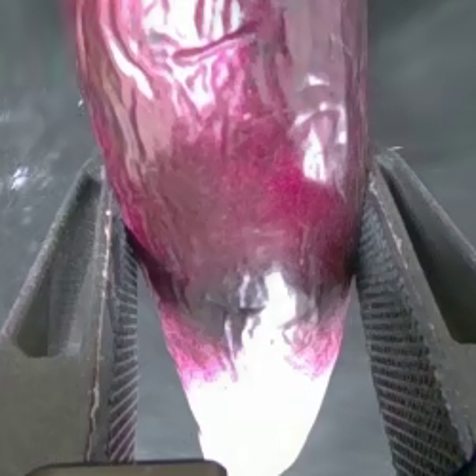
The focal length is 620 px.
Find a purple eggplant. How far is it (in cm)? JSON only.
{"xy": [218, 52], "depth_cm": 7.8}
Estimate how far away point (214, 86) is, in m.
0.080
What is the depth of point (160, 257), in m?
0.099
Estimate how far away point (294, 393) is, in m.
0.119
